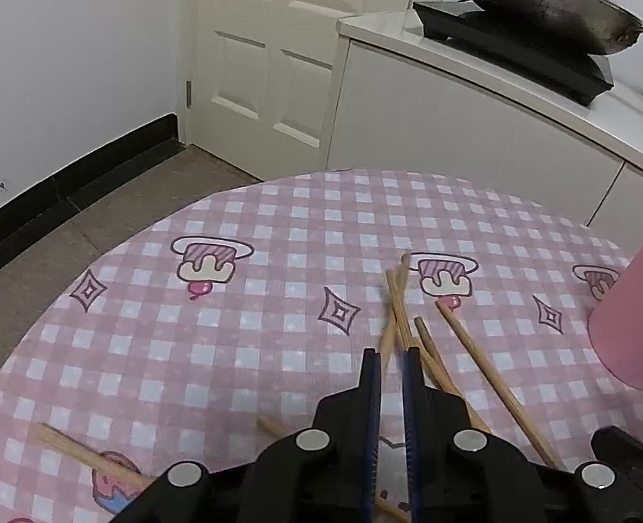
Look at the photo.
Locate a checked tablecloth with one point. (155, 347)
